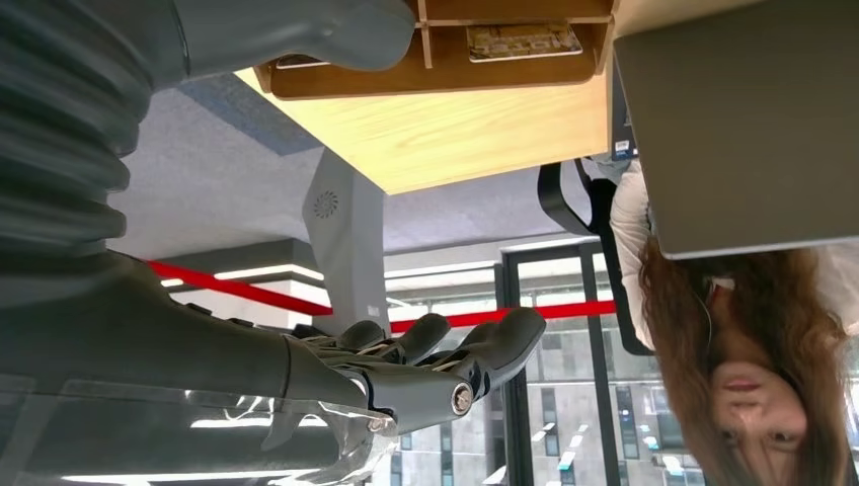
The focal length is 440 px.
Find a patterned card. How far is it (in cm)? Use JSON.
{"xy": [523, 42], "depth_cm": 22.4}
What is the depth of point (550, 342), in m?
3.948
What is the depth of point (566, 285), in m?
4.180
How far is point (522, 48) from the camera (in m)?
0.219
